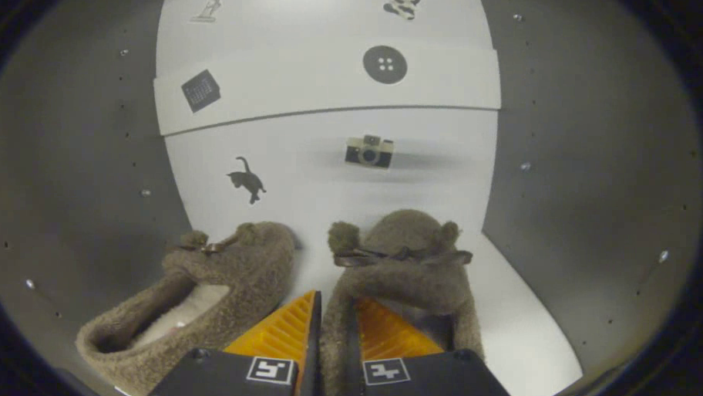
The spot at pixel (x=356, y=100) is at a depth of 8 inches.
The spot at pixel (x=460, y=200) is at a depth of 10 inches.
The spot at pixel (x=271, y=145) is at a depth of 9 inches.
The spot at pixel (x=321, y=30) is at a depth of 7 inches.
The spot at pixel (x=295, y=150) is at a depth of 9 inches.
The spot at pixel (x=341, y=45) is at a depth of 7 inches.
